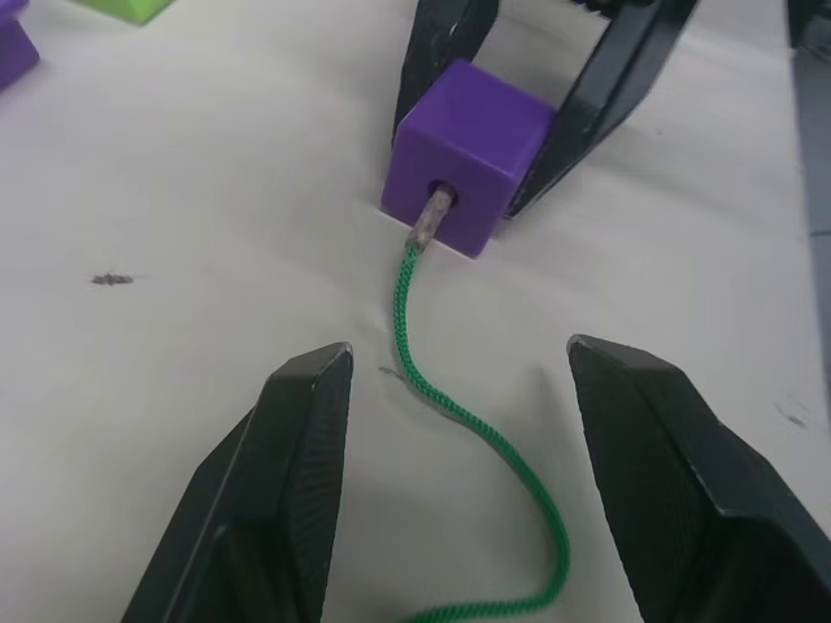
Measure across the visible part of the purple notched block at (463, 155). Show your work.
Real span ≈ 3.0 cm
Endpoints: (400, 123), (519, 185)
Apparent span = √((519 − 400)² + (185 − 123)²) = 134 px
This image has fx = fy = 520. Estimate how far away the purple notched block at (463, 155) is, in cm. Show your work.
Distance from the camera = focal length × real span ÷ apparent span = 520 × 3.0 ÷ 134 = 11.6 cm
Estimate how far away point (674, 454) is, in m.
0.062
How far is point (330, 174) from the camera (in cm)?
13.8
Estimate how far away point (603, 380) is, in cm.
8.3
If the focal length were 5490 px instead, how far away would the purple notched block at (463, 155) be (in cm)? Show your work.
Distance from the camera = focal length × real span ÷ apparent span = 5490 × 3.0 ÷ 134 = 122.9 cm
